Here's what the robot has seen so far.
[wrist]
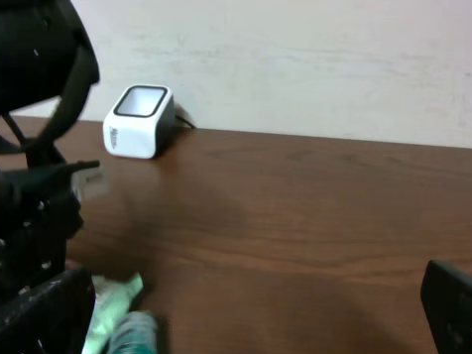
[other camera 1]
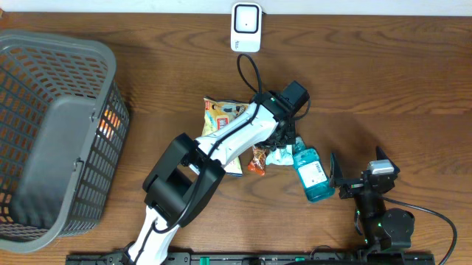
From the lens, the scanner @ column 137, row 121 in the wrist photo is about 0.484 meters away.
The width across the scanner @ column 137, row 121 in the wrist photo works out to 0.113 meters.
